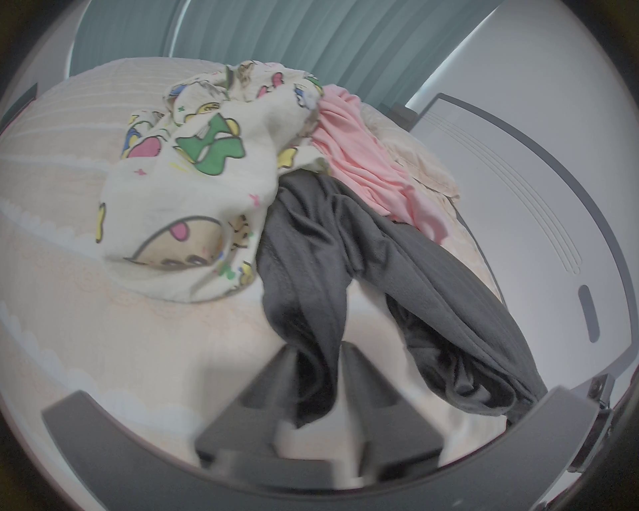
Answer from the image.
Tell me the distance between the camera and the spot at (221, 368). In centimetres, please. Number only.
7.0
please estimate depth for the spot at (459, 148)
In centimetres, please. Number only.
55.9
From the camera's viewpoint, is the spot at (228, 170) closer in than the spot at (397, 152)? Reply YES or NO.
YES.
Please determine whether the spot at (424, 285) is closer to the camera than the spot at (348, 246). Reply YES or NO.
YES.
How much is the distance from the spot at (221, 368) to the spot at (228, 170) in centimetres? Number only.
9.8
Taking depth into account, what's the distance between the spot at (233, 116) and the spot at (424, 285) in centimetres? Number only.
15.6
